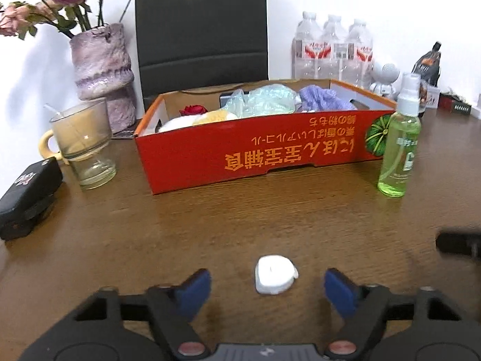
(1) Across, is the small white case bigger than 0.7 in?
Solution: yes
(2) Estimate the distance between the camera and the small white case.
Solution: 6.4 in
